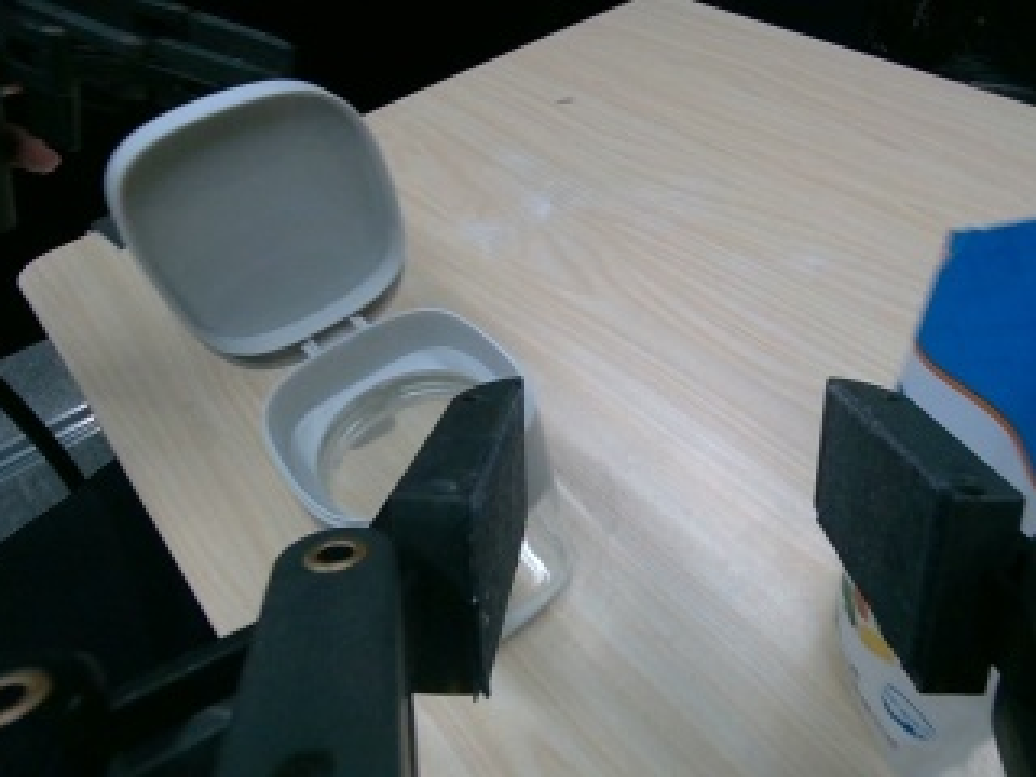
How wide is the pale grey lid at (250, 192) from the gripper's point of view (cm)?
7.3 centimeters.
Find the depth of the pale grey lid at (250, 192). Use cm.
20.3 centimeters.
